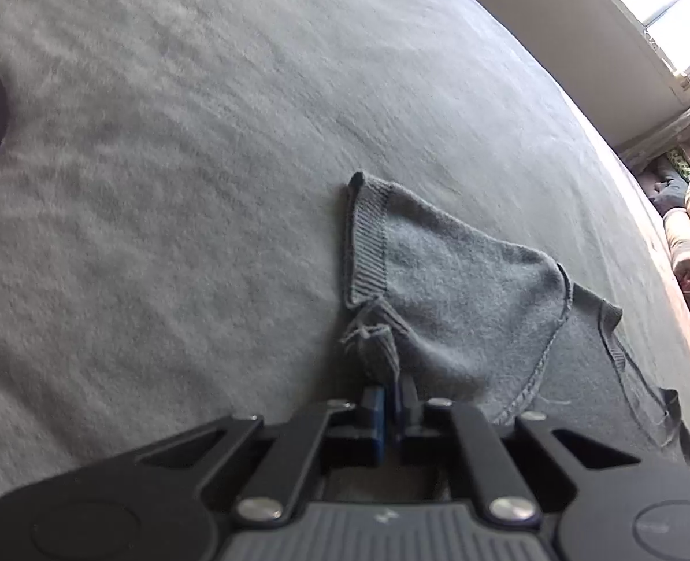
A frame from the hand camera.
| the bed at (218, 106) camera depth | 19.2 centimetres |
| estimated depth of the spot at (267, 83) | 22.4 centimetres |
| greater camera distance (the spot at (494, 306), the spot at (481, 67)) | the spot at (481, 67) |
